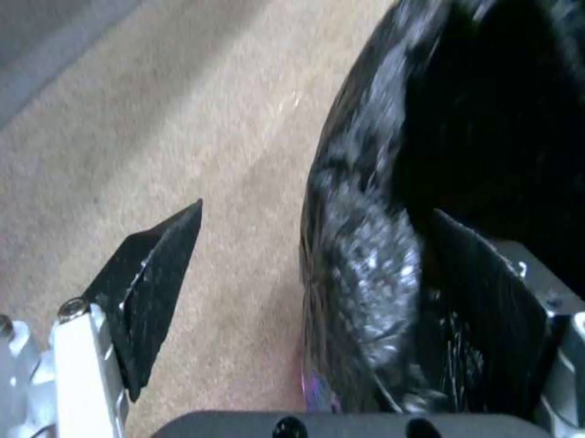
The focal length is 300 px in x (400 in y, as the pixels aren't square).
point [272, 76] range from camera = 17.5 inches
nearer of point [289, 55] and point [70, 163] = Point [70, 163]
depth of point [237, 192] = 15.1 inches
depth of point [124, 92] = 15.9 inches
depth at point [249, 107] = 16.7 inches
